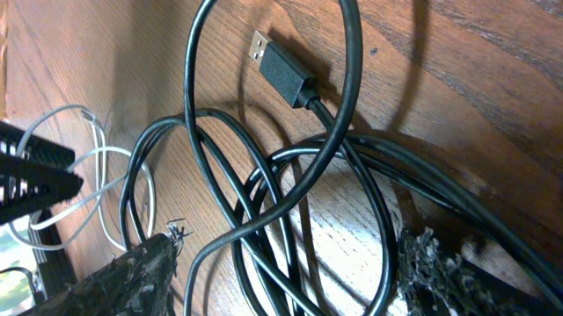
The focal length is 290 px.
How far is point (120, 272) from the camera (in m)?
0.07
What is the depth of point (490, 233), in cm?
7.7
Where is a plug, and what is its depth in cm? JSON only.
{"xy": [286, 74], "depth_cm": 11.4}
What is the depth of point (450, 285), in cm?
6.3
